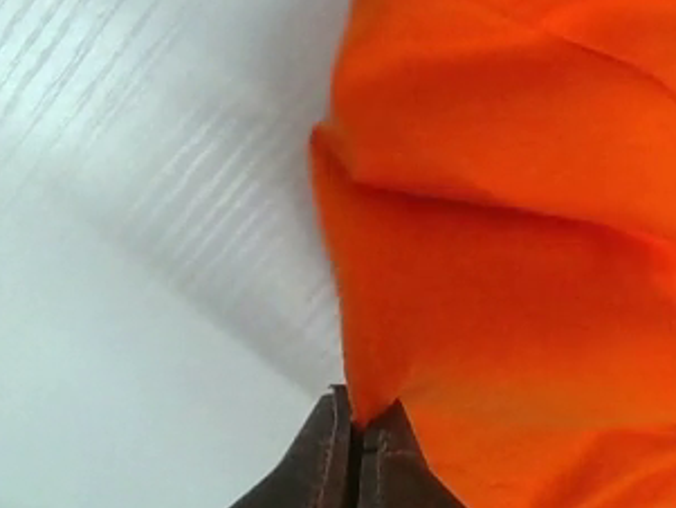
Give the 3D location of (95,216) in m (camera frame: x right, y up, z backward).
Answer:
(-0.058, 0.009, -0.217)

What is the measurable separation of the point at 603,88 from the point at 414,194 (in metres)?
0.050

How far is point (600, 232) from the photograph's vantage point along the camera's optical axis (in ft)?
0.708

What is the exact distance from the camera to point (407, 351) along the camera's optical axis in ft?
0.701

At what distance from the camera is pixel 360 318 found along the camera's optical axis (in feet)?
0.707

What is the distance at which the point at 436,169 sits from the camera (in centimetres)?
20.4

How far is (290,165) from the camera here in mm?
214

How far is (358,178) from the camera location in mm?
206

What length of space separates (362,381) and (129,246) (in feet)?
0.217

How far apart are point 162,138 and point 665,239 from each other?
0.124 m

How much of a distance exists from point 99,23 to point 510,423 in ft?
0.460

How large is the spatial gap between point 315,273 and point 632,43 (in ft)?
0.308

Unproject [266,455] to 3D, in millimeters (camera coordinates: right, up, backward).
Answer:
(-20, -56, -246)

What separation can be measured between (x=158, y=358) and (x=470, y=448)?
8.7 centimetres

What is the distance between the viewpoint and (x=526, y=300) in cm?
21.5

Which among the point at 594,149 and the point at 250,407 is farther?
the point at 250,407

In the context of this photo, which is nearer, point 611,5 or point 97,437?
point 611,5

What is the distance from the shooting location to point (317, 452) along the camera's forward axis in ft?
0.370

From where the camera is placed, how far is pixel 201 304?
22.7 centimetres

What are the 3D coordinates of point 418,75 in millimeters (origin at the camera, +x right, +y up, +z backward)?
(19, 40, -200)
